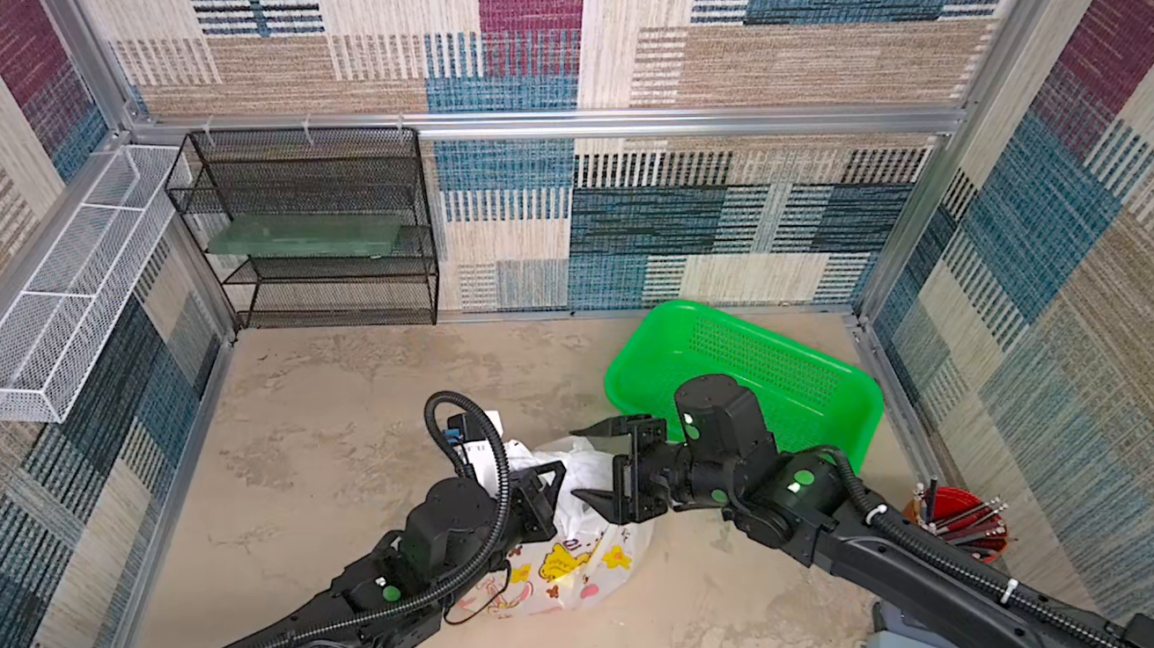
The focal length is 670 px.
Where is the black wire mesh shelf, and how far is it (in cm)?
(314, 226), 108.9 cm
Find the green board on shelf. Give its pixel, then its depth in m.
(297, 235), 0.977 m
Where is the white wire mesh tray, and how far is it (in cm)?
(35, 367), 71.4 cm
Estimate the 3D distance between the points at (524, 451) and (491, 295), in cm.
56.7
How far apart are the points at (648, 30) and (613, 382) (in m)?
0.49
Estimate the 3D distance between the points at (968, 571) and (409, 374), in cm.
86.1
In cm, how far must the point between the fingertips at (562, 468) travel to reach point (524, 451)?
4.9
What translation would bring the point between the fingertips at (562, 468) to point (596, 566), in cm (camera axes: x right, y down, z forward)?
4.7, 13.2, 7.7
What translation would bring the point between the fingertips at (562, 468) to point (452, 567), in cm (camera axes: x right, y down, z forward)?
-10.4, 6.2, -17.5
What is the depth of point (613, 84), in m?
0.94
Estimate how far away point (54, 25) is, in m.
0.82
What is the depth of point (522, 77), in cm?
92.7
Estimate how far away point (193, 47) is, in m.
0.88
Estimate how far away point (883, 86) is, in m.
0.94
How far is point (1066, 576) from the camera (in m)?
0.83
